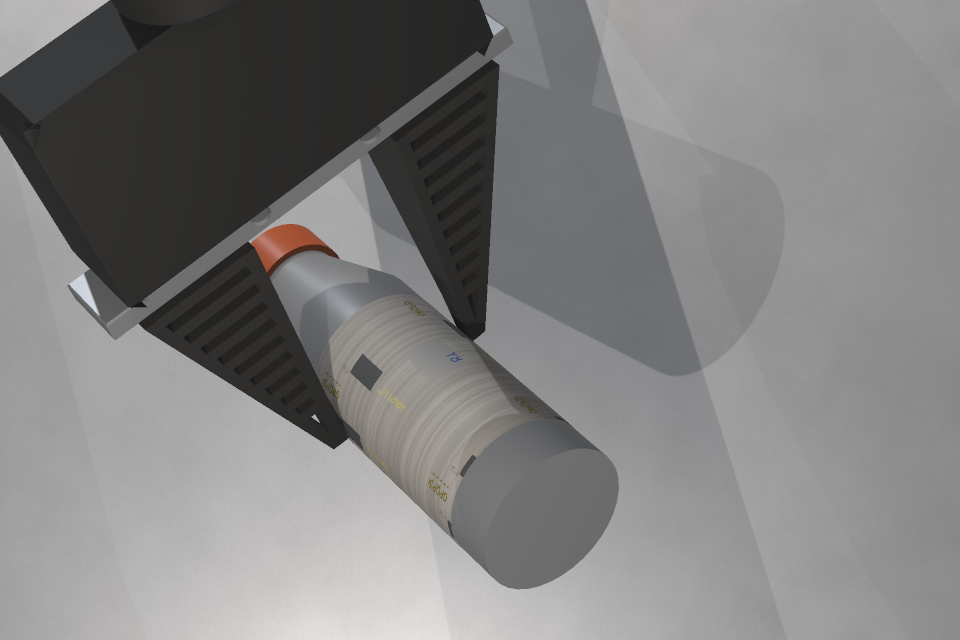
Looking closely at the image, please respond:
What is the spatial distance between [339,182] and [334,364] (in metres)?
0.247

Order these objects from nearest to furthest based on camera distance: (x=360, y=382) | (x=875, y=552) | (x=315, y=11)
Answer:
(x=315, y=11) → (x=360, y=382) → (x=875, y=552)

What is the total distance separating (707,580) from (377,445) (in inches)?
10.25

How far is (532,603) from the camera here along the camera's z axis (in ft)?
2.726

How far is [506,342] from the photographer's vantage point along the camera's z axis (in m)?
0.845

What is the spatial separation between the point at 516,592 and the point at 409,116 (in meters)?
0.308

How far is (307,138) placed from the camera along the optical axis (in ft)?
1.778

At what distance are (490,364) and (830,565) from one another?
27.2 cm

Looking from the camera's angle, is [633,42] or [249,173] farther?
[633,42]

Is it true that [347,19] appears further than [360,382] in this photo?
No

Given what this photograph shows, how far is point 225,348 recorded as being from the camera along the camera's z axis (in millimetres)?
566

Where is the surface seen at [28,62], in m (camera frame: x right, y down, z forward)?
(-0.102, -0.058, 0.515)

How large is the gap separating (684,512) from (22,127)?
15.48 inches

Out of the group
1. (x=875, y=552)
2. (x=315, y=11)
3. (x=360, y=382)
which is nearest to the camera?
(x=315, y=11)

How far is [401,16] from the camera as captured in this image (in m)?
0.540

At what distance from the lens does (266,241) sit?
65.9cm

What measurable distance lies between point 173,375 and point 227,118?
1.087ft

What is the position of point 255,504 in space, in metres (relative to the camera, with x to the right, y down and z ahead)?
(-0.083, 0.068, 0.837)

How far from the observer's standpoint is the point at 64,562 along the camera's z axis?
0.834 metres

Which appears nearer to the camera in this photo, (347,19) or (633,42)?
(347,19)

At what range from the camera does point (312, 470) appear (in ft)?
2.751

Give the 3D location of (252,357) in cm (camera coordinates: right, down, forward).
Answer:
(-5.8, 1.0, 57.9)

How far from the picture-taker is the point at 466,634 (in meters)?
0.829
